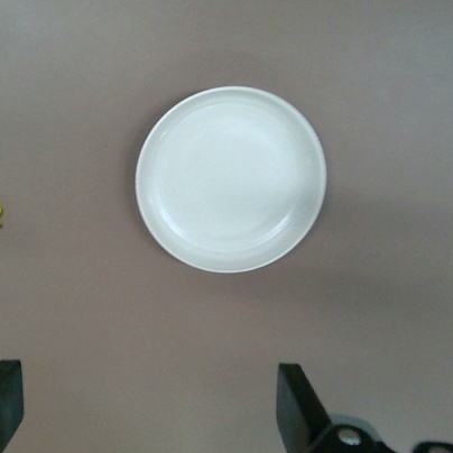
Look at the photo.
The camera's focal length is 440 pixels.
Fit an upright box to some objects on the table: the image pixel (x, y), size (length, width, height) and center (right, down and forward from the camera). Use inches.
white plate: [231, 178], [7.6, 7.6, 0.8], [0.1, -1.9, 18.5] in

